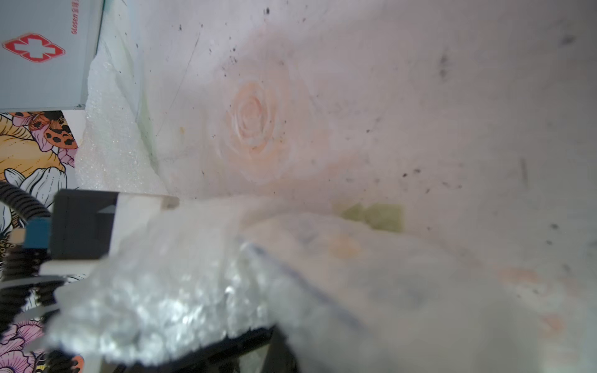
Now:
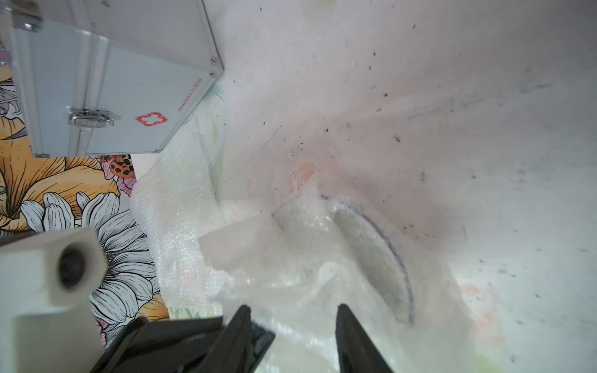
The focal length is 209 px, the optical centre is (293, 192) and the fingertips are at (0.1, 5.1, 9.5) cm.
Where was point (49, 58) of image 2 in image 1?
out of view
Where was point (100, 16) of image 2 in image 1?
out of view
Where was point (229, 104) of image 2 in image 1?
[133, 9]
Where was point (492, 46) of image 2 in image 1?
out of view
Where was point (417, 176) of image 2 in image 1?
[432, 68]
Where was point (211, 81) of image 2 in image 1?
out of view
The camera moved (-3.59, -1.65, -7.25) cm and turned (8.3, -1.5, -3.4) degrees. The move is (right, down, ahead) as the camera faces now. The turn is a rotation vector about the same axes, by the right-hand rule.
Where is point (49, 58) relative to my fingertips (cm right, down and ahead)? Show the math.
Match in image 1: out of view, so can't triangulate
Estimated depth ≈ 16.9 cm
Right of the camera ≈ -19.7 cm
Down from the camera ≈ -10.2 cm
From the fingertips = (right, down, depth) − fingertips = (-19.7, -10.2, 16.9) − (0.1, 5.1, 9.5) = (-19.8, -15.3, 7.4) cm
If I closed now, would that point be between the fingertips? no
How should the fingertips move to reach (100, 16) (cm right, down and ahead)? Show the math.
Match in image 1: out of view, so can't triangulate
Estimated depth ≈ 17.4 cm
Right of the camera ≈ -16.0 cm
Down from the camera ≈ -13.7 cm
From the fingertips = (right, down, depth) − fingertips = (-16.0, -13.7, 17.4) − (0.1, 5.1, 9.5) = (-16.1, -18.8, 7.9) cm
If I closed now, would that point be between the fingertips? no
